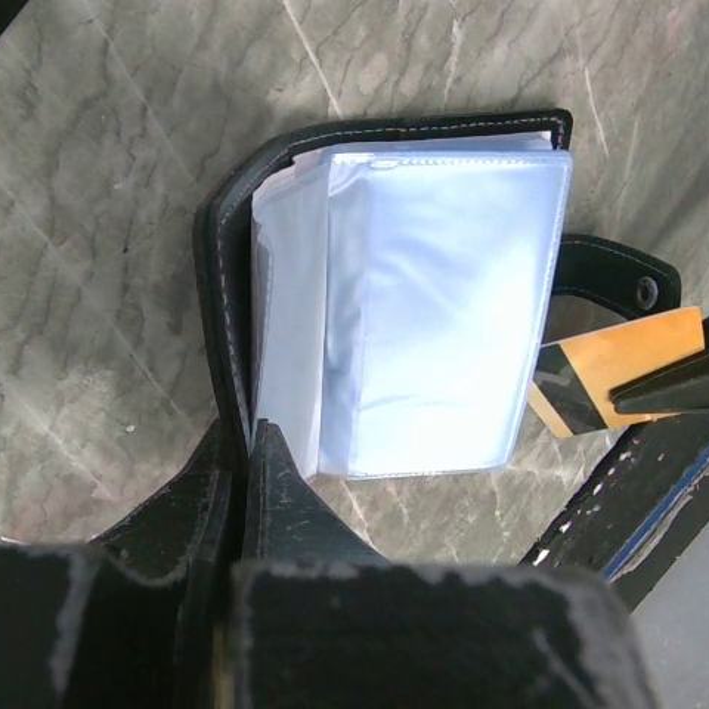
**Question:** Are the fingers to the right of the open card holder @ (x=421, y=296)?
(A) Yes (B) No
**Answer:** B

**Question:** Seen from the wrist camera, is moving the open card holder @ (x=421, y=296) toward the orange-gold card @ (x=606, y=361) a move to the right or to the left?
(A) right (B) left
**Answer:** A

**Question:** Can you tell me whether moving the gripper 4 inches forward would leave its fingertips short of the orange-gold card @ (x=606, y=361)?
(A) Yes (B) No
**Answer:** B

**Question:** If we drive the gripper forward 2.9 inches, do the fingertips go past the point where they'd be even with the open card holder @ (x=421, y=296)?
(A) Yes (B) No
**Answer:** A

